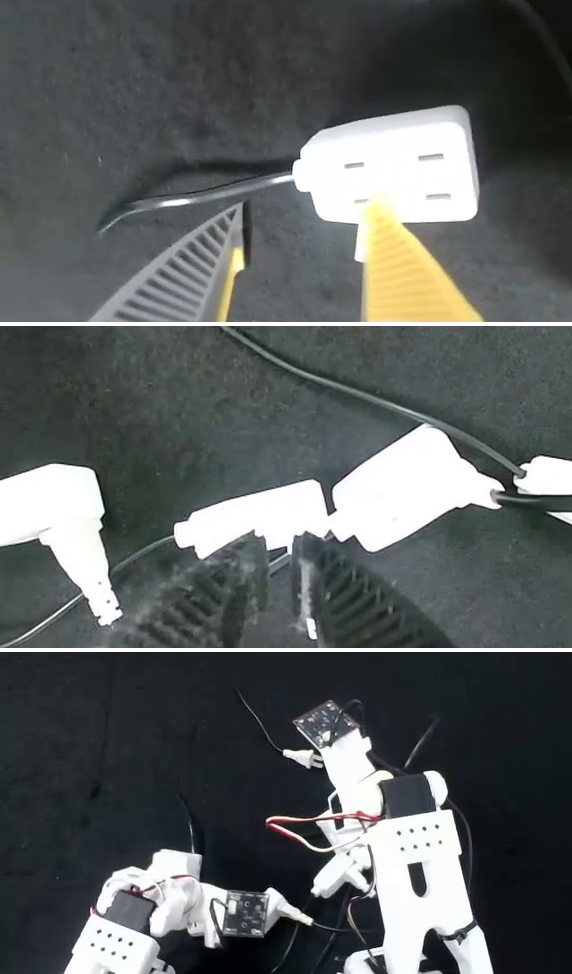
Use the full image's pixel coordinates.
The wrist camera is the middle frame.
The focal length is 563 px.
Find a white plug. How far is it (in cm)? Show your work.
Pixel: (249, 516)
Edges: (176, 542), (325, 506)
Span in the image = √((325 - 176)² + (542 - 506)²) = 153 px
Real span ≈ 5.8 cm
Distance from the camera = focal length · real span / span in the image = 563 · 5.8 / 153 = 21.3 cm
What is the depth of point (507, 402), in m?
0.223
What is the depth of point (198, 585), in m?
0.114
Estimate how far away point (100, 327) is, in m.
0.209
